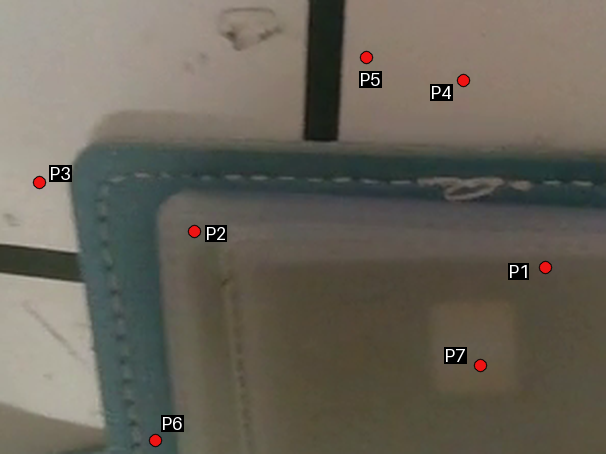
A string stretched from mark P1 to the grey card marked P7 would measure 0.5 inches.
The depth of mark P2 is 3.5 inches.
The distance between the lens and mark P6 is 4.0 inches.
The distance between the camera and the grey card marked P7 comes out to 3.4 inches.
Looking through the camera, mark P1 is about 3.2 inches away.
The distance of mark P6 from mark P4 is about 2.3 inches.
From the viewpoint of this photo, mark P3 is 3.8 inches away.
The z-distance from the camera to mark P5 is 3.3 inches.
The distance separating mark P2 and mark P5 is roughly 1.0 inches.
